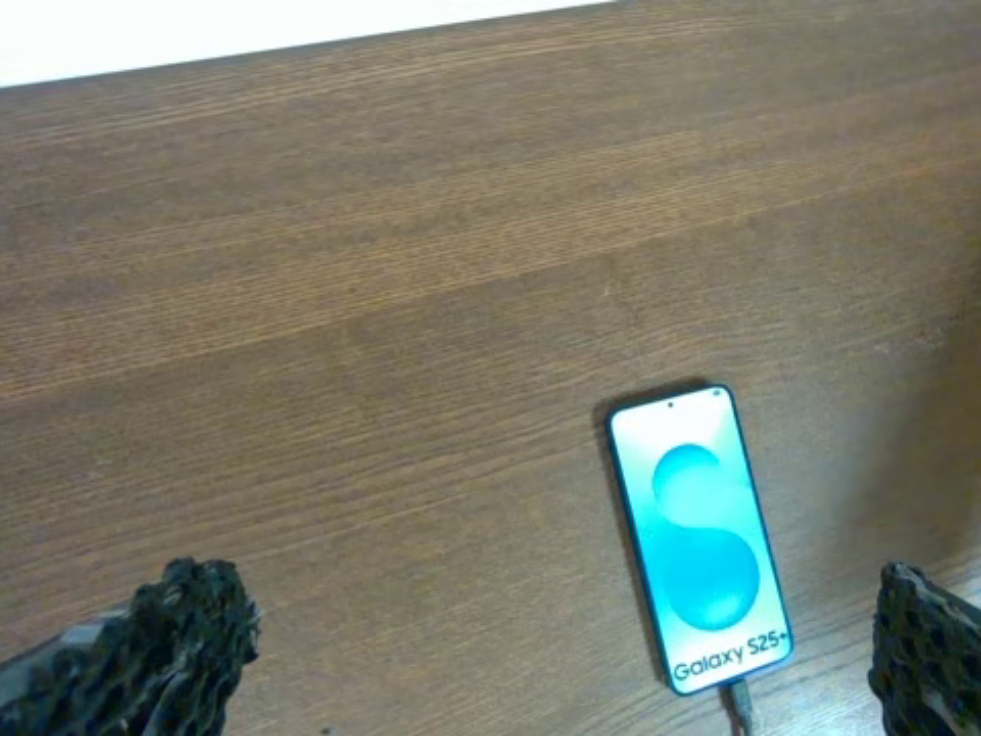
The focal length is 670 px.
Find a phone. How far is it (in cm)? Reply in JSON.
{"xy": [675, 436], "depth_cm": 36.7}
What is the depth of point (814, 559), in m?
0.39
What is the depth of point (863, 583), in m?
0.39
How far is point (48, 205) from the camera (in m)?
0.32
